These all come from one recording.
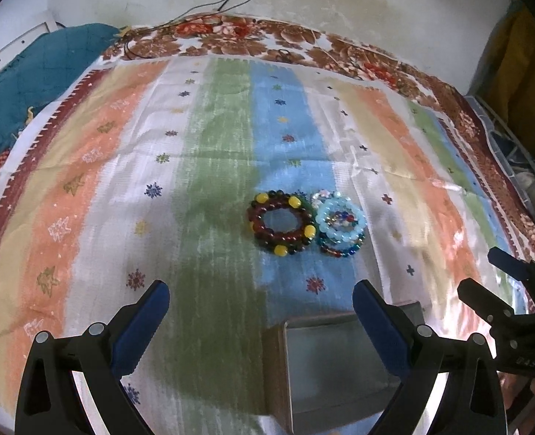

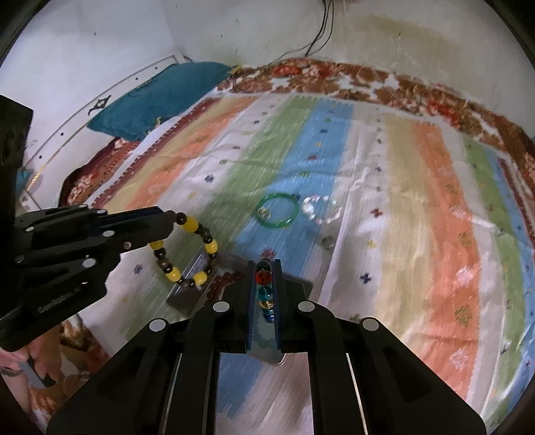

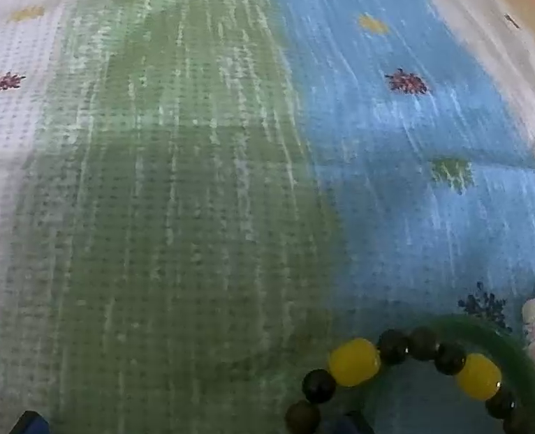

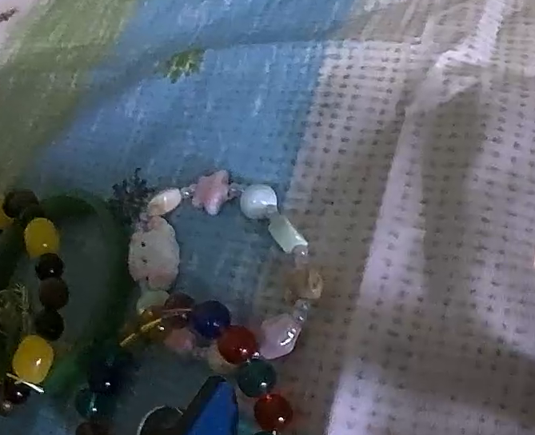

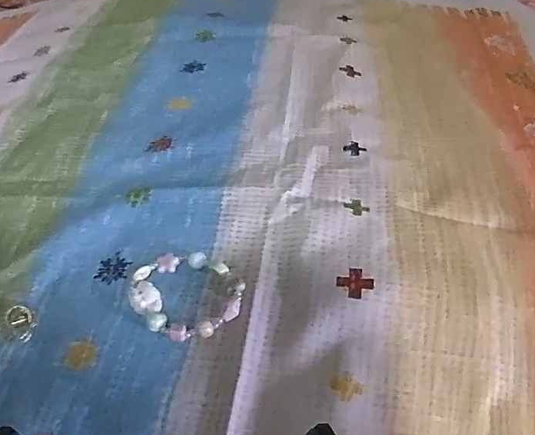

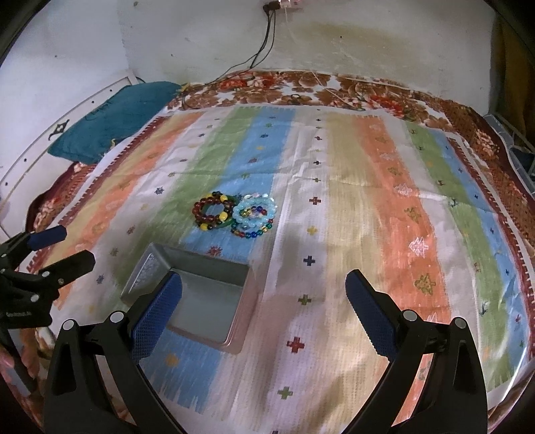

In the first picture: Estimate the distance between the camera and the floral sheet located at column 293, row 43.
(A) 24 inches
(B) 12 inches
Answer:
A
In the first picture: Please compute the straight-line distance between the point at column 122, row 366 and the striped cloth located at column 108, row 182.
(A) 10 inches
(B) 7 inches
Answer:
A
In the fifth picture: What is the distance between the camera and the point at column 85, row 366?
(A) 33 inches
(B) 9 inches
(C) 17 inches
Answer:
B
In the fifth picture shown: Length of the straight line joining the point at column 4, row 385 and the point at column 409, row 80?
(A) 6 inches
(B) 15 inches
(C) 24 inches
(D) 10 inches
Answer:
B
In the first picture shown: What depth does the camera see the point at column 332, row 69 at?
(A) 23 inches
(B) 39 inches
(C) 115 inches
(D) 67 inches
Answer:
A
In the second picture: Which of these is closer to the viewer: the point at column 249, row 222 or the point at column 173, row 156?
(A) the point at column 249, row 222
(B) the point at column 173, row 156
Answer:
A
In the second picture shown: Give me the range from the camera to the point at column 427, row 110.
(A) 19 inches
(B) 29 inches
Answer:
A
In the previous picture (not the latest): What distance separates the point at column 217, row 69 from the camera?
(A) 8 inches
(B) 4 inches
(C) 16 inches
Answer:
C
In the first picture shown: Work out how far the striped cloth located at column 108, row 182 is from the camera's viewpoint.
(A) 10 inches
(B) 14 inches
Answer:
A
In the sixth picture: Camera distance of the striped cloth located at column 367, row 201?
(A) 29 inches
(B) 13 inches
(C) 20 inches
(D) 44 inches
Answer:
B
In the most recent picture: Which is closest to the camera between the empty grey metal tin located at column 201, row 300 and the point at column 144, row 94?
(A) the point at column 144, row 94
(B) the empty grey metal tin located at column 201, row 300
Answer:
B
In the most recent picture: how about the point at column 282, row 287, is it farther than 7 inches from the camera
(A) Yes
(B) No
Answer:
A
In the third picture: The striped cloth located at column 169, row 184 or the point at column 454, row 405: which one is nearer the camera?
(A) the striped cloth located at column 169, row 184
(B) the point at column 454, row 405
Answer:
B
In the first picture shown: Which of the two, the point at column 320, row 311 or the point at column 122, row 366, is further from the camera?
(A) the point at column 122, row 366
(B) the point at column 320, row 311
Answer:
B
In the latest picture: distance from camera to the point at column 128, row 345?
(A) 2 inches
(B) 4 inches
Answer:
A
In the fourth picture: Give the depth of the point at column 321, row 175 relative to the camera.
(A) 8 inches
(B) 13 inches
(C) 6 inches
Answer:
C
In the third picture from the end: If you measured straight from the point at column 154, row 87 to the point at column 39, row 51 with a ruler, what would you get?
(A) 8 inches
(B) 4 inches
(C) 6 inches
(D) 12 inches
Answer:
B
